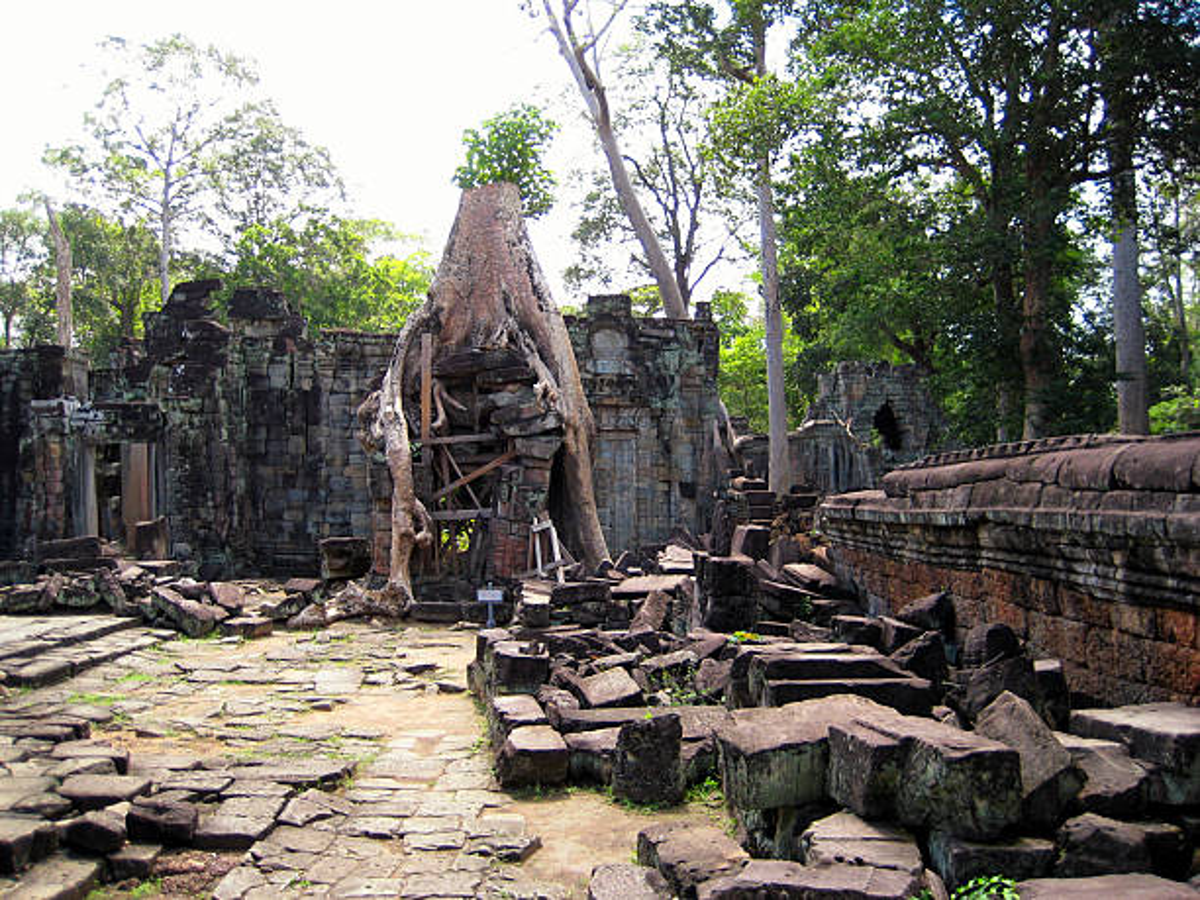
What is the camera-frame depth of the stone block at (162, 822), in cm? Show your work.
Opposite edges: (126, 818), (199, 823)
Physical span across the view ~ 34.3 cm
Span in the image = sqrt((199 - 126)**2 + (823 - 818)**2) = 73 px
Focal length ~ 940 px
Distance = focal length * physical span / span in the image = 940 * 34.3 / 73 = 441.7 cm
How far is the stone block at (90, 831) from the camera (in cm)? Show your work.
Opposite edges: (61, 834), (127, 834)
Physical span across the view ~ 29.6 cm
Span in the image = 127 - 61 = 66 px
Distance = focal length * physical span / span in the image = 940 * 29.6 / 66 = 421.6 cm
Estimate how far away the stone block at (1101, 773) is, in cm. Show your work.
Opposite edges: (1055, 732), (1143, 812)
Physical span across the view ~ 41.0 cm
Span in the image = sqrt((1143 - 1055)**2 + (812 - 732)**2) = 119 px
Distance = focal length * physical span / span in the image = 940 * 41.0 / 119 = 323.9 cm
